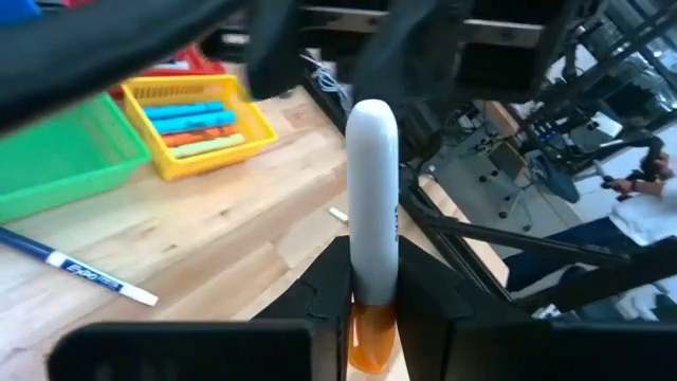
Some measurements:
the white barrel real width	1.1 cm
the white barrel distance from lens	7.1 cm
